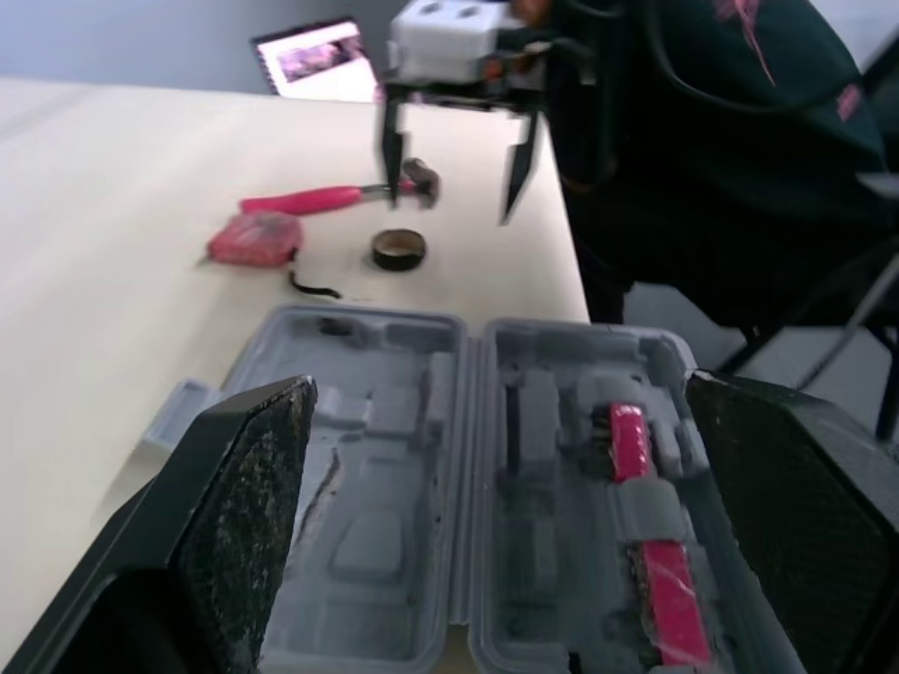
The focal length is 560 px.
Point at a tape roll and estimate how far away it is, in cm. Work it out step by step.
Location: (398, 249)
Endpoints: (372, 250), (426, 250)
Apparent size = 426 − 372 = 54 px
Real size ≈ 3.9 cm
Depth = focal length × real size ÷ apparent size = 560 × 3.9 ÷ 54 = 40.4 cm
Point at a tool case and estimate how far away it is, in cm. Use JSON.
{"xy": [464, 499], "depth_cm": 22.8}
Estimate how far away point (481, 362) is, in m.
0.298
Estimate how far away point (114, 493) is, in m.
0.238
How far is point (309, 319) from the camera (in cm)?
32.5
